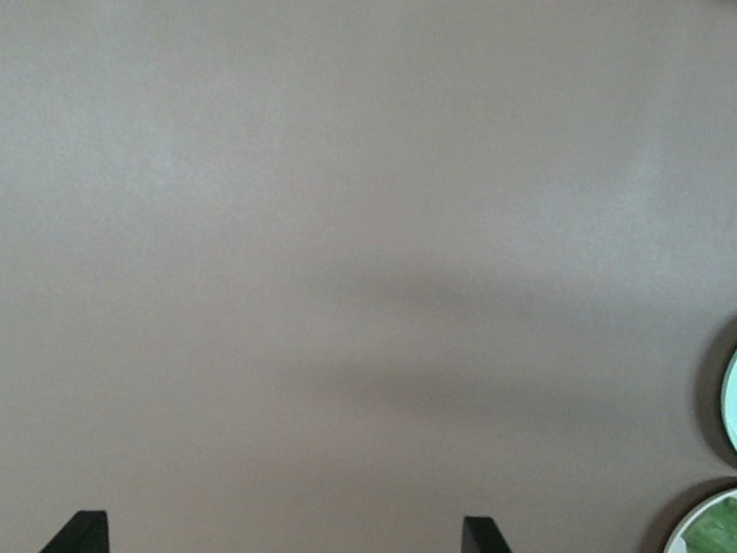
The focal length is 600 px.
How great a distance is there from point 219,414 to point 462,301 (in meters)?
0.27

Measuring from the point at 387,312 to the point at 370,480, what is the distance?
17.6 cm

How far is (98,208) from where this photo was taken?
550 mm

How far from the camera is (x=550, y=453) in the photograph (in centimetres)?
62.3

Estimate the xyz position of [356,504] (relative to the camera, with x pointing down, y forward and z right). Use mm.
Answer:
(235, 605, -12)

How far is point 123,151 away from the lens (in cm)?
54.9

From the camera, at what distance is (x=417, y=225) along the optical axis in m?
0.59

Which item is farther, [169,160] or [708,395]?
[708,395]

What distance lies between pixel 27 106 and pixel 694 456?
747 millimetres

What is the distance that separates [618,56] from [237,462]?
53.7 centimetres

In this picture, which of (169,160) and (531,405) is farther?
(531,405)

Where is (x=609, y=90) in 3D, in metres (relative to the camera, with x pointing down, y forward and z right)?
(-0.174, 0.596, 0.226)

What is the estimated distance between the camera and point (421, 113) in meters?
0.58

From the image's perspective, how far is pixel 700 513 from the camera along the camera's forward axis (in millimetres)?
627

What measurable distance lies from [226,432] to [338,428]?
11.2 cm

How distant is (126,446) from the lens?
0.57 metres

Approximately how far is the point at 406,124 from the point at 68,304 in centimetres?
36.4

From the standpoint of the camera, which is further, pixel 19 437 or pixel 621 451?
pixel 621 451

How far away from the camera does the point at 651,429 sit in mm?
633

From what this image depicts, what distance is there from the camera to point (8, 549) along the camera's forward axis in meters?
0.57

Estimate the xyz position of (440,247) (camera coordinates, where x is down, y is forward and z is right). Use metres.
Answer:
(-0.028, 0.591, 0.068)
